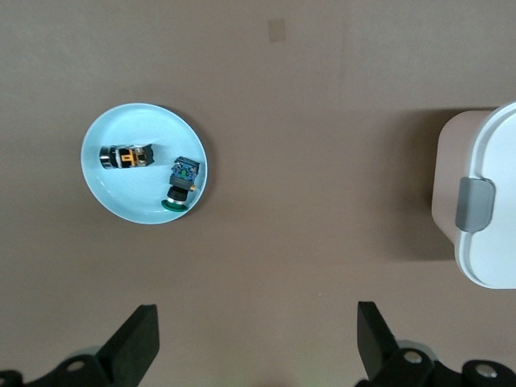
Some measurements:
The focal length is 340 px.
hand move to the light blue plate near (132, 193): Left: 22.4 centimeters, up: 1.2 centimeters, forward: 36.6 centimeters
